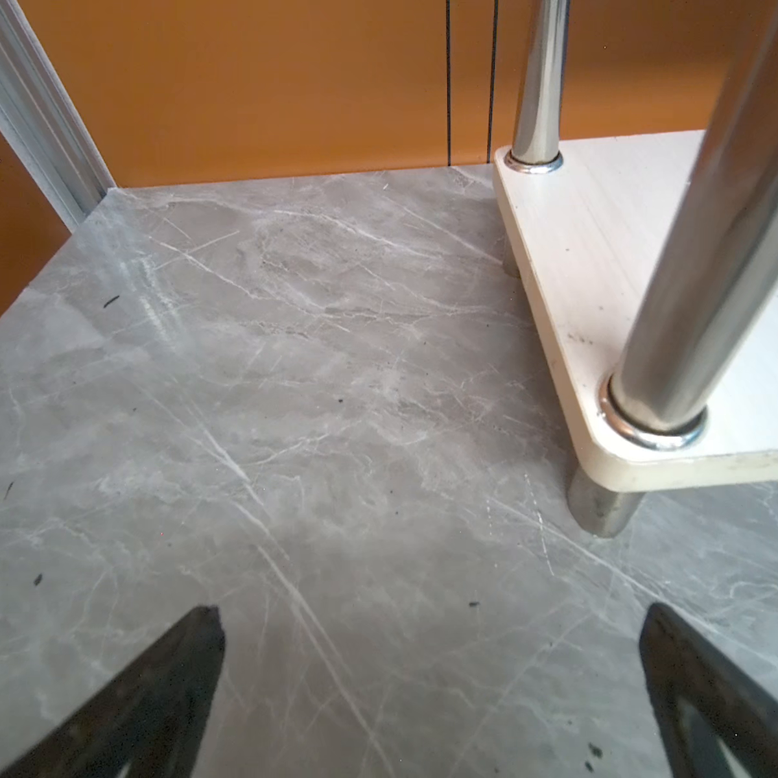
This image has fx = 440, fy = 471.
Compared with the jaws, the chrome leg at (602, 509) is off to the right.
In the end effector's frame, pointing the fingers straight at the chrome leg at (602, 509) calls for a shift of 6.5 centimetres to the right and 2.4 centimetres down.
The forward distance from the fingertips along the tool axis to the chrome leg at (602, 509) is 6.1 centimetres.
